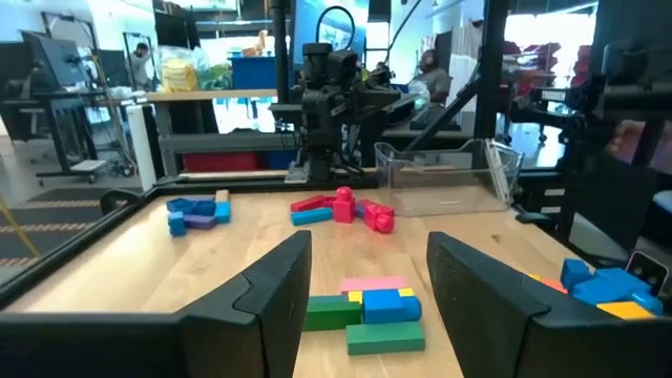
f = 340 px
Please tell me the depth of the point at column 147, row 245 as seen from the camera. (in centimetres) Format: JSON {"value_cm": 53}
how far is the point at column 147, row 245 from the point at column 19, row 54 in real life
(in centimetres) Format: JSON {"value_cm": 440}
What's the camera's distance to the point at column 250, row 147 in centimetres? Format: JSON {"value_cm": 236}
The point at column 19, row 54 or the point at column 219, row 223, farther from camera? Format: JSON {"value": "point at column 19, row 54"}
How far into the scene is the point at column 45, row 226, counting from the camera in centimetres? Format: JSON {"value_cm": 245}
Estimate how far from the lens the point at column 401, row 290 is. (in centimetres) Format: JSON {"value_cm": 37}
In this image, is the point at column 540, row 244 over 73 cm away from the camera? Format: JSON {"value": false}
